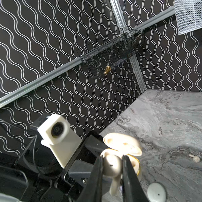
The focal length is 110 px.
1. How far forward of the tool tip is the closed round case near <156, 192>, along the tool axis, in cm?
10.3 cm
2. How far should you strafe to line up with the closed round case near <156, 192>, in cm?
right by 12.3 cm
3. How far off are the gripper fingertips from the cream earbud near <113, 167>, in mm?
8 mm
